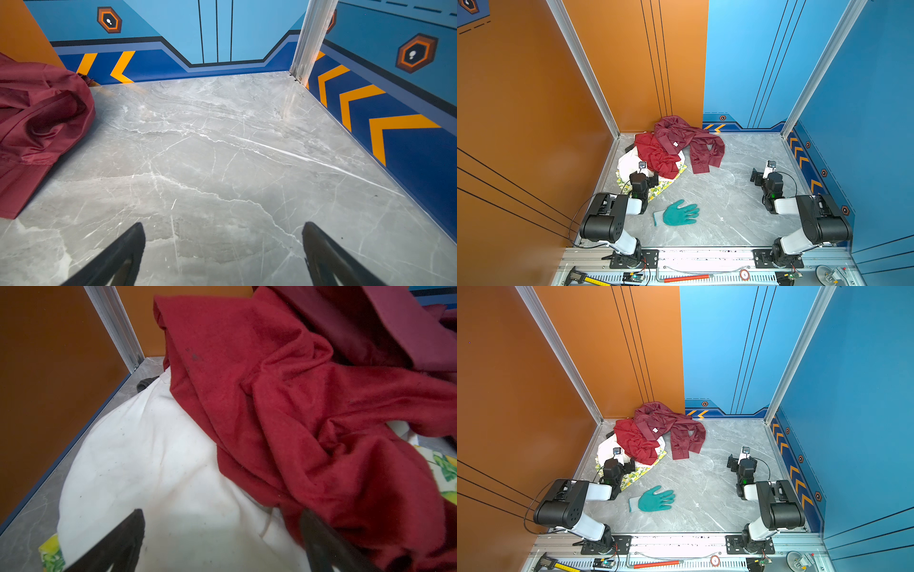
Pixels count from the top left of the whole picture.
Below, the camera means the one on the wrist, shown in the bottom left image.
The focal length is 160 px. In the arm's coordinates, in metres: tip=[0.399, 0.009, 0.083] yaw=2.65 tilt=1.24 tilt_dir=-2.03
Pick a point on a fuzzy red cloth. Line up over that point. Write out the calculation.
Fuzzy red cloth: pixel (297, 410)
Where the gripper would land: (226, 534)
Offset right in the picture ≈ 0.061 m
Offset up in the picture ≈ 0.068 m
Picture right, in the arm's axes = (cos(yaw), sin(yaw)) = (cos(2.65), sin(2.65)) = (-0.882, 0.472)
Picture up, in the arm's axes = (-sin(yaw), cos(yaw)) = (-0.472, -0.882)
Move = offset right · picture right + offset up · picture up = 0.061 · (-0.882, 0.472) + 0.068 · (-0.472, -0.882) = (-0.086, -0.031) m
New position = tip + move = (0.399, 0.009) + (-0.086, -0.031) = (0.313, -0.022) m
Length of the move = √((-0.086)² + (-0.031)²) = 0.091 m
Lined up before moving (within 0.02 m)? 0.091 ≥ 0.02, so no
